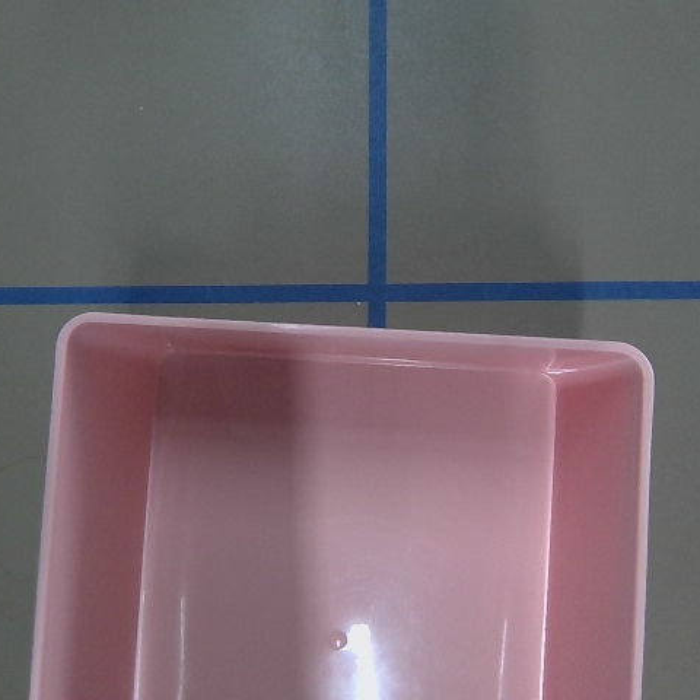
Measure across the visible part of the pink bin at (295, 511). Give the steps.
Actual size ≈ 24.6 cm
Edges: (46, 505), (645, 530)
Size in pixels = √((645 - 46)² + (530 - 505)²) = 600 px
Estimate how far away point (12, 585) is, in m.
0.388
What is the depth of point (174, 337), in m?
0.320
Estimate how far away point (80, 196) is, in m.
0.394
